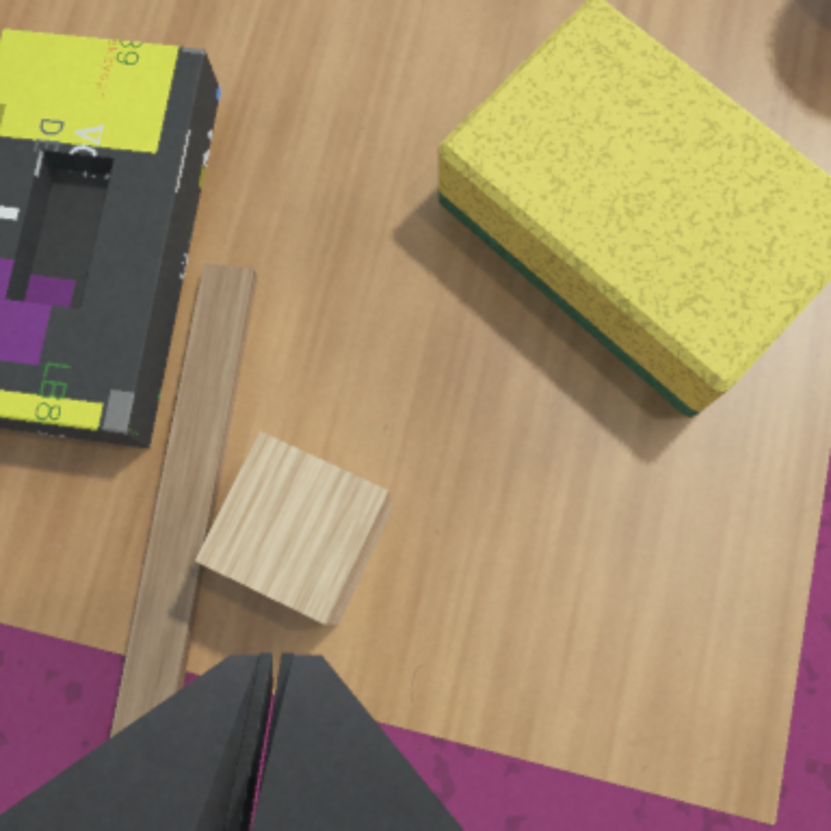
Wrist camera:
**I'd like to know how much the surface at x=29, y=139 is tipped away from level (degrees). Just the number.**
0

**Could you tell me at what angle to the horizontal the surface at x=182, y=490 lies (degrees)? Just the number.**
0

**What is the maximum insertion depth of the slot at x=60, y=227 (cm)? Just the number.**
1

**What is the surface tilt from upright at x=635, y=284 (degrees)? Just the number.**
90

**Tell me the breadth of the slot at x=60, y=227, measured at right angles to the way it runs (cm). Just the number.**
2

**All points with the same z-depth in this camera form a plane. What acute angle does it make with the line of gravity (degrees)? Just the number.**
77

